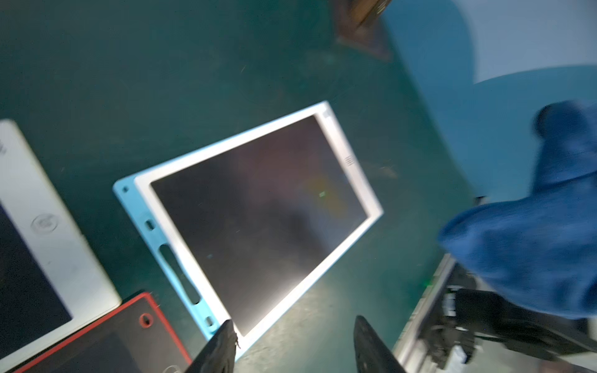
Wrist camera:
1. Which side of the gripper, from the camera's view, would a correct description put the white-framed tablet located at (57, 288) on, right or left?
left
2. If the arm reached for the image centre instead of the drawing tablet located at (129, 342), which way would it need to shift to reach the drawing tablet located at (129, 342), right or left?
left
